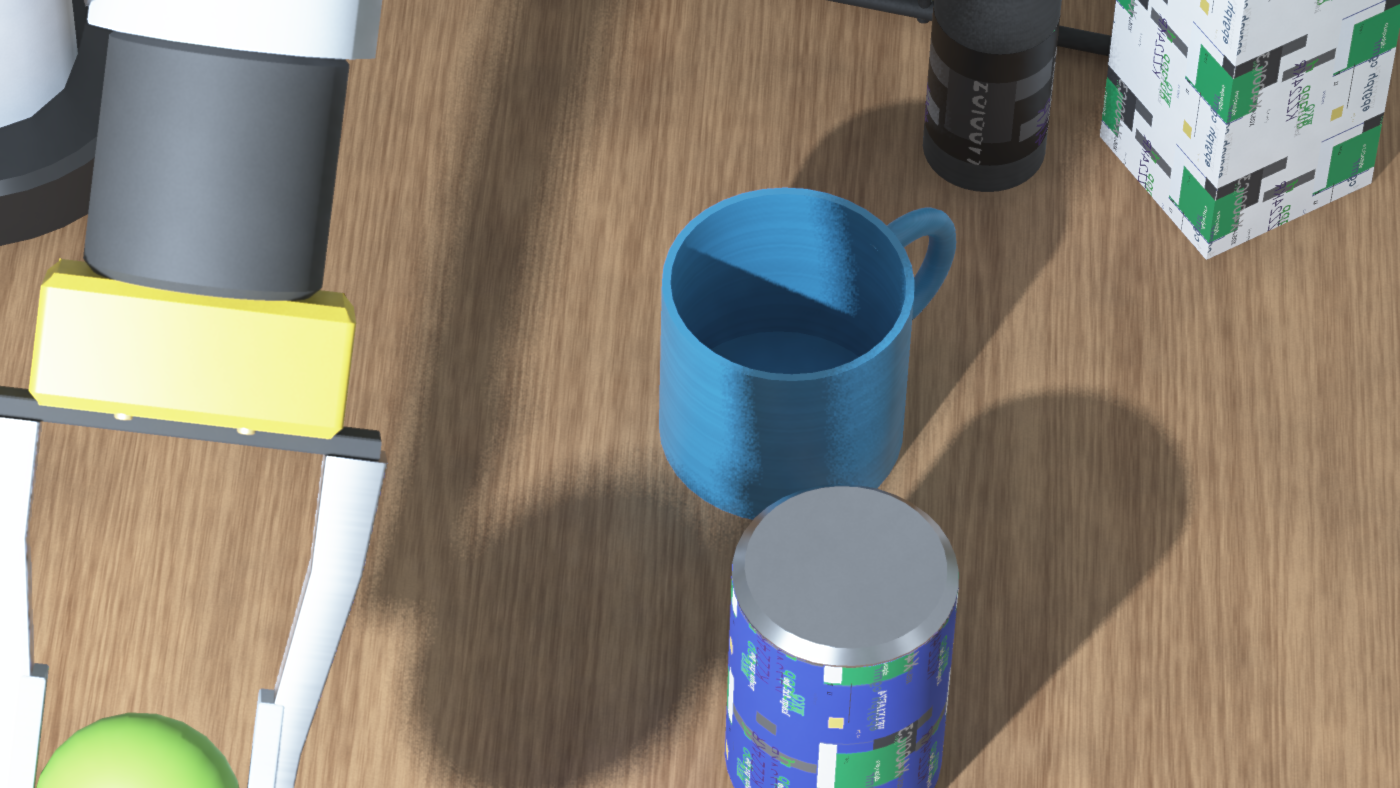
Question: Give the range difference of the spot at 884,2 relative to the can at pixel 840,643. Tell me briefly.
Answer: Looks like 0.32m.

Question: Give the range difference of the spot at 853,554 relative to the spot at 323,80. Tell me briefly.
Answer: Looks like 0.26m.

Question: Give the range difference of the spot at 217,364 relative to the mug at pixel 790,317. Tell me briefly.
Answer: Looks like -0.45m.

